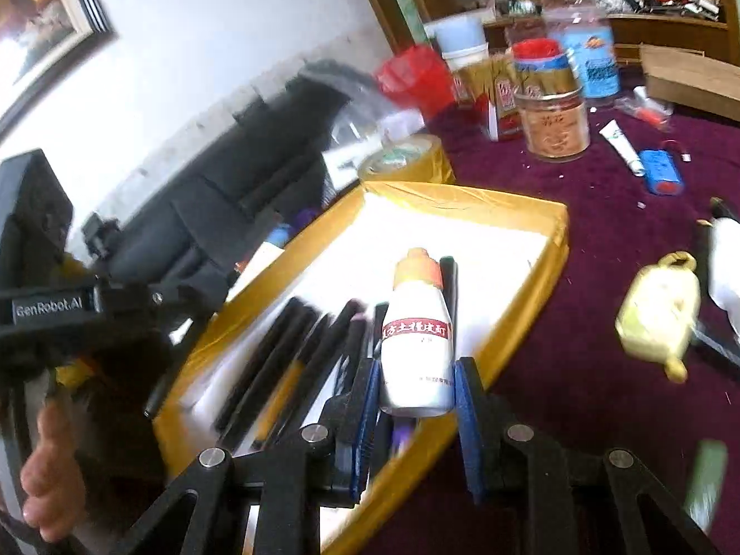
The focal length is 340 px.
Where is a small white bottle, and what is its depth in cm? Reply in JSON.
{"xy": [416, 345], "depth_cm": 11.5}
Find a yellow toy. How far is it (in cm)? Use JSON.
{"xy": [657, 311], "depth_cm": 16.9}
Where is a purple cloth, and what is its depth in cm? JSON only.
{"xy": [603, 434], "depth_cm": 15.6}
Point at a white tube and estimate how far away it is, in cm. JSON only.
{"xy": [621, 140], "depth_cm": 31.8}
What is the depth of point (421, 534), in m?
0.152
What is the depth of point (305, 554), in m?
0.044
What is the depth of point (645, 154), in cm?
28.3
